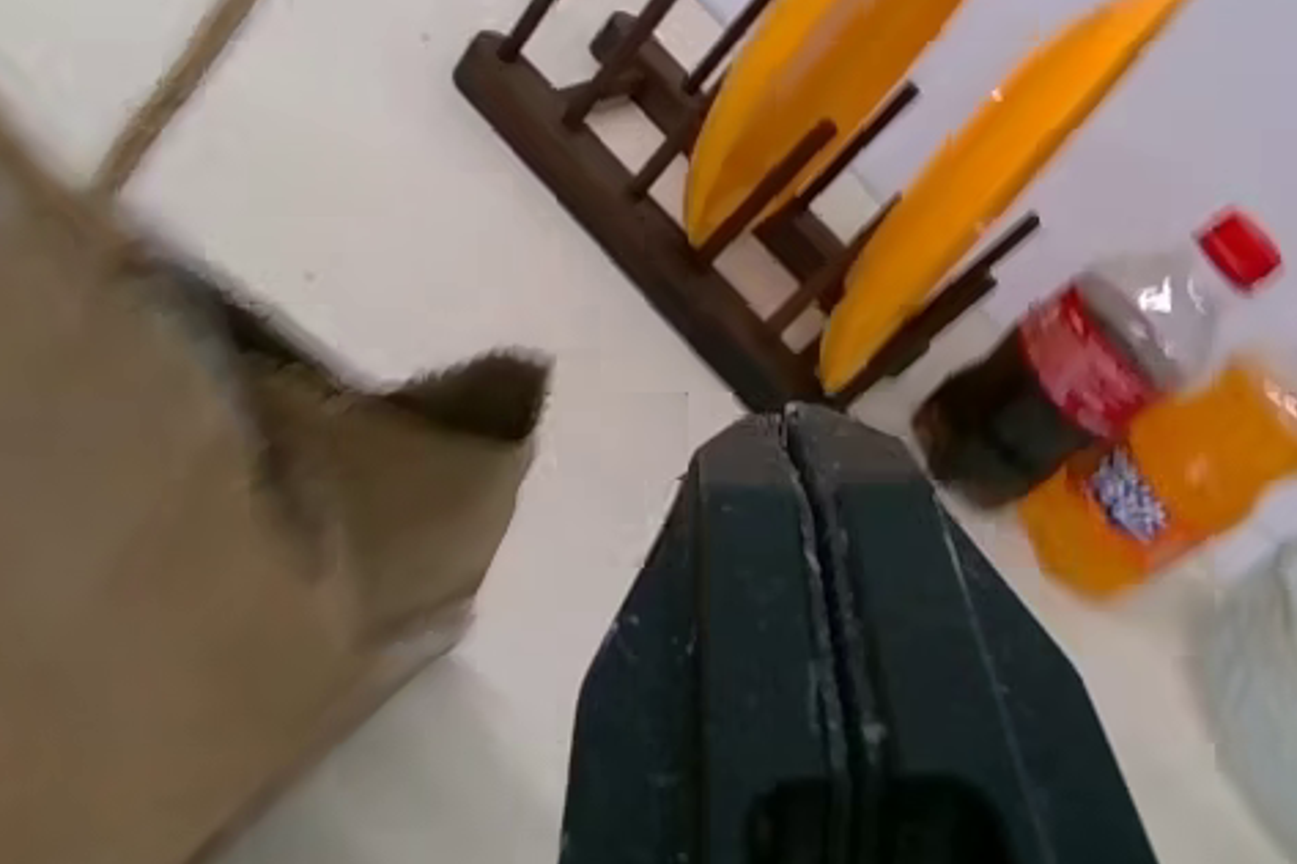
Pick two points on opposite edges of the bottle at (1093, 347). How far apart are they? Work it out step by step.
Physical size: about 5.5 cm
Opposite edges: (1056, 297), (1140, 409)
Size in pixels = sqrt((1140 - 1056)^2 + (409 - 297)^2) = 140 px
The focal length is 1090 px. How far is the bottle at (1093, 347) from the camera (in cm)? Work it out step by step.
Distance from the camera = focal length * physical size / size in pixels = 1090 * 5.5 / 140 = 42.8 cm
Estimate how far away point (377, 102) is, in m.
0.395
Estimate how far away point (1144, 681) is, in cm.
46.5
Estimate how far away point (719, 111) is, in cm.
35.2
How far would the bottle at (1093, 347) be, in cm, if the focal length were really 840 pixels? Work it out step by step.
Distance from the camera = focal length * physical size / size in pixels = 840 * 5.5 / 140 = 33.0 cm
